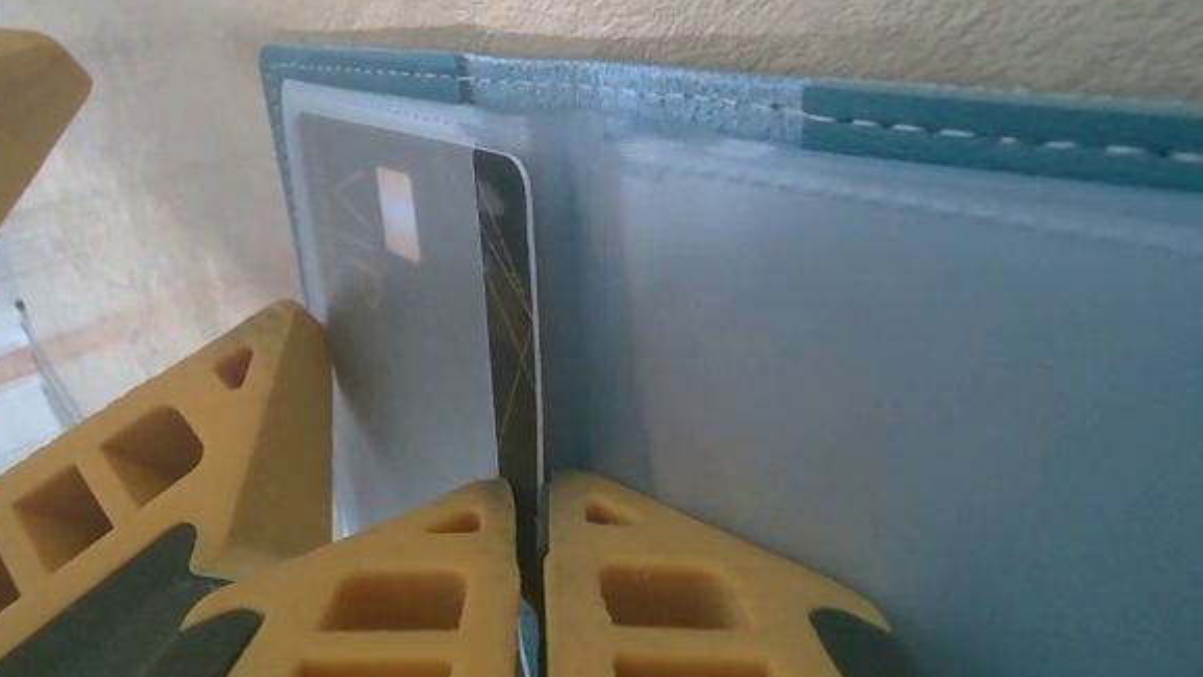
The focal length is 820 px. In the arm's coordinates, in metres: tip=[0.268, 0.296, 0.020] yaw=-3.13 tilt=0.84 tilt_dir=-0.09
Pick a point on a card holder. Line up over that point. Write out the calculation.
Card holder: at (912, 413)
Where the gripper would land: (571, 494)
Gap right in the image ≈ 0.035 m
Gap up in the image ≈ 0.030 m
Image right, in the arm's axes = (cos(yaw), sin(yaw)) = (cos(-3.13), sin(-3.13)) = (-1.000, -0.012)
Image up, in the arm's axes = (-sin(yaw), cos(yaw)) = (0.012, -1.000)
Move = gap right × image right + gap up × image up = 0.035 × (-1.000, -0.012) + 0.030 × (0.012, -1.000) = (-0.035, -0.030) m
New position = tip + move = (0.268, 0.296) + (-0.035, -0.030) = (0.233, 0.266) m
Distance to move = √((-0.035)² + (-0.030)²) = 0.046 m
Lined up to begin with (within 0.02 m)? 0.046 ≥ 0.02, so no
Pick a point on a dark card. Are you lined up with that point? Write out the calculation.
Dark card: at (506, 332)
Where the gripper would land: (571, 494)
Gap right in the image ≈ -0.007 m
Gap up in the image ≈ 0.021 m
Image right, in the arm's axes = (cos(yaw), sin(yaw)) = (cos(-3.13), sin(-3.13)) = (-1.000, -0.012)
Image up, in the arm's axes = (-sin(yaw), cos(yaw)) = (0.012, -1.000)
Move = gap right × image right + gap up × image up = -0.007 × (-1.000, -0.012) + 0.021 × (0.012, -1.000) = (0.007, -0.021) m
New position = tip + move = (0.268, 0.296) + (0.007, -0.021) = (0.275, 0.275) m
Distance to move = √(0.007² + (-0.021)²) = 0.022 m
Lined up (within 0.02 m)? 0.022 ≥ 0.02, so no
